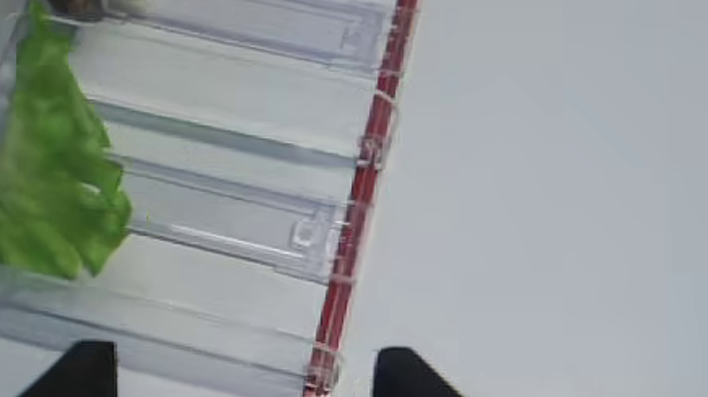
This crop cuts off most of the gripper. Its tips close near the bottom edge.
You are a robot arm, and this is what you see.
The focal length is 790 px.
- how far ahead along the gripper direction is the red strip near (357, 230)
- 22.6 cm
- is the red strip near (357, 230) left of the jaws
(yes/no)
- no
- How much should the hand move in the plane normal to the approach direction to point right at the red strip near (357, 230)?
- 4.8 cm right, then 6.7 cm down
